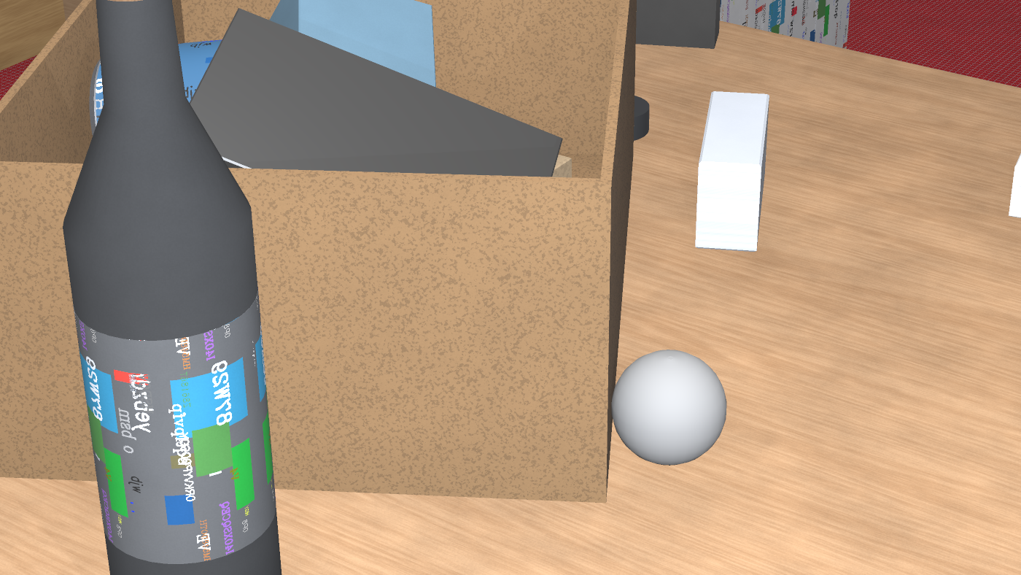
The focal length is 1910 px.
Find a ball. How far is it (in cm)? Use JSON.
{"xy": [669, 407], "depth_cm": 91.6}
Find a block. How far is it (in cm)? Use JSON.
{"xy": [732, 171], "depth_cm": 112.6}
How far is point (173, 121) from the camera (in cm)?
74.7
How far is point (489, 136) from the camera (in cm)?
94.8
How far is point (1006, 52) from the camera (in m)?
3.801
